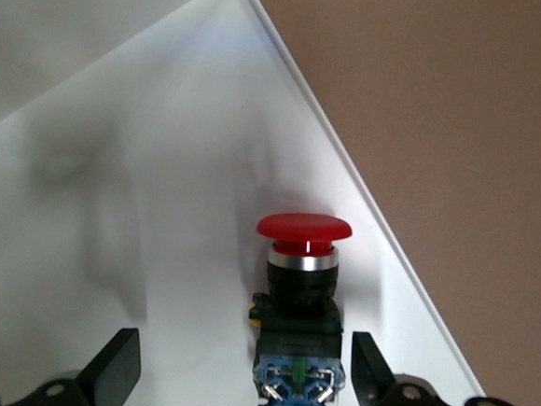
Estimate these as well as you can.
Which sits closer to the camera, the spot at (x=516, y=81) or the spot at (x=378, y=377), in this frame?
The spot at (x=378, y=377) is in front.
How far is the spot at (x=151, y=345) to the spot at (x=330, y=19)? Report lengths in centimeters. Round it.
Around 19 centimetres, point to point.
the depth at the spot at (x=119, y=195)? Report lengths in centimeters. Round it.
That's 17 centimetres.
